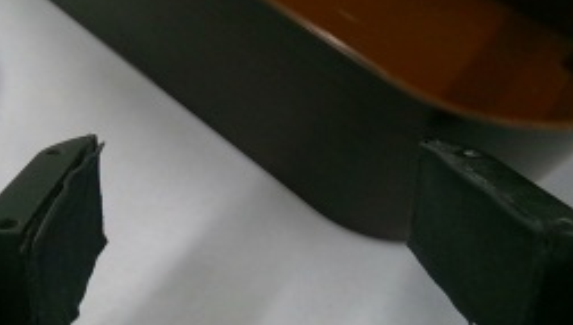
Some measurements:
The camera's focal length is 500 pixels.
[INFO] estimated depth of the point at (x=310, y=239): 15 centimeters.
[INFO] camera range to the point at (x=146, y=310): 13 centimeters.
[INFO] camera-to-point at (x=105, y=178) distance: 14 centimeters.
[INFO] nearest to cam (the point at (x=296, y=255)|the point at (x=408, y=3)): The point at (x=296, y=255).
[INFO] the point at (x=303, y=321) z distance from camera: 14 centimeters.
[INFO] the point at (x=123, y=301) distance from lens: 13 centimeters.
